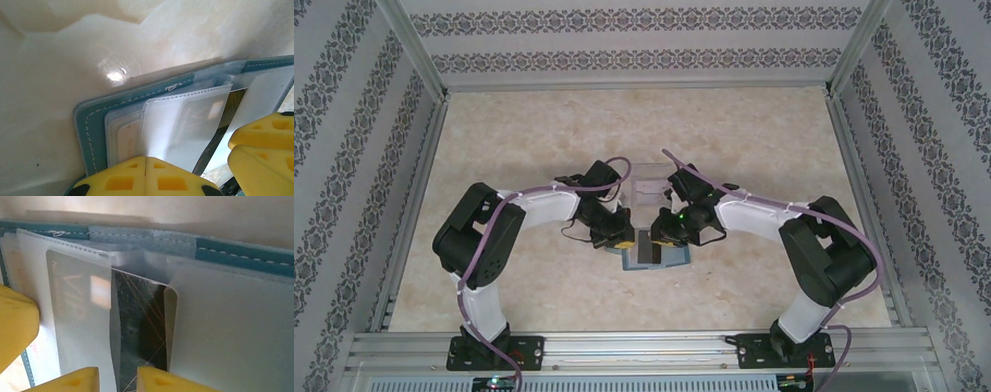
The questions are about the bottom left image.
Input: Estimate how much forward motion is left before the fingertips come level with the pale card at <77, 302>. Reply in plain English.
Output: Around 3.0 centimetres to go.
Input: Estimate how much forward motion is left before the fingertips come level with the black credit card at <139, 305>. Reply in plain English.
Output: Around 1.5 centimetres to go.
Input: wrist cam says up or down from the tool axis for the black credit card at <139, 305>? Reply in plain English.
Output: In the picture, up.
Input: Verify: TCP axis passes within 0.94 centimetres of the pale card at <77, 302>. Reply YES or NO.
Output: NO.
Input: How far left or right should I steer the arm to line up with the black credit card at <139, 305>? Reply in plain English.
Output: 0.7 centimetres to the right, approximately.
